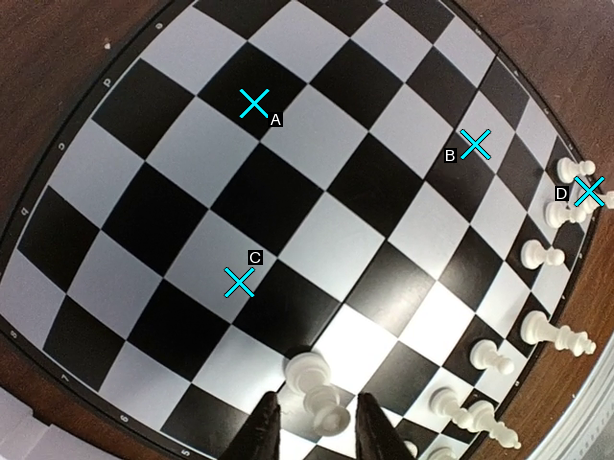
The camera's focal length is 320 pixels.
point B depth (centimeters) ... 14.0
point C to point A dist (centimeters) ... 6.9
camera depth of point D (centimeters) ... 15.7
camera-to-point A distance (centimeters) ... 11.6
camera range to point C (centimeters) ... 11.9
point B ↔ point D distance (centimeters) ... 10.3
